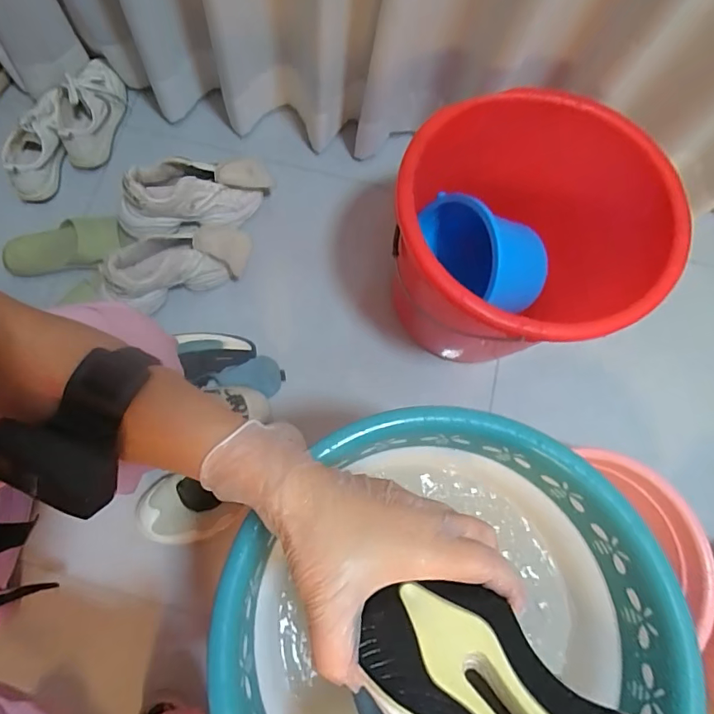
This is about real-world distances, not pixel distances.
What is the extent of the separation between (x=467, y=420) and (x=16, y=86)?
3.432ft

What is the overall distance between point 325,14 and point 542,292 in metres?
0.534

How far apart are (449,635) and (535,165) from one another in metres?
0.632

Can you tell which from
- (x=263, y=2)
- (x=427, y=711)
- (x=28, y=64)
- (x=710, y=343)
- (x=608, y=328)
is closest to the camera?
(x=427, y=711)

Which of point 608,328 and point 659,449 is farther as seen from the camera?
point 659,449

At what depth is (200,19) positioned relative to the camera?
0.687m

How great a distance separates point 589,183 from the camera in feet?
2.244

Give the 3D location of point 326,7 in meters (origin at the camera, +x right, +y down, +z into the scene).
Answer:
(-0.048, -0.503, 0.670)

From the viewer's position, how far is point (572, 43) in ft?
2.280

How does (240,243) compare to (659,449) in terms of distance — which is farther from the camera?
(659,449)

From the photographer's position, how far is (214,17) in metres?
0.680

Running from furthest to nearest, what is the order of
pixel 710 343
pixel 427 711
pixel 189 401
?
pixel 710 343, pixel 189 401, pixel 427 711

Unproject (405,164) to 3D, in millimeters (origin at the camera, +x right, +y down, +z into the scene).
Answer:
(54, -235, 580)

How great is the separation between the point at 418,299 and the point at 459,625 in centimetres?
49.9

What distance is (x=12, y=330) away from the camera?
0.794 feet

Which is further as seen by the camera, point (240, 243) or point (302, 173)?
point (302, 173)

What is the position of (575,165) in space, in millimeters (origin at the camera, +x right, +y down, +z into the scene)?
(292, -262, 675)

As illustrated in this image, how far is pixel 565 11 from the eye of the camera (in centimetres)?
66.3

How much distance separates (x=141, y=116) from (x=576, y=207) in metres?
0.761

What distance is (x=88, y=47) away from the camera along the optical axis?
2.579ft

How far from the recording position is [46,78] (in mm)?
806

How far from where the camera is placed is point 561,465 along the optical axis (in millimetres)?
420
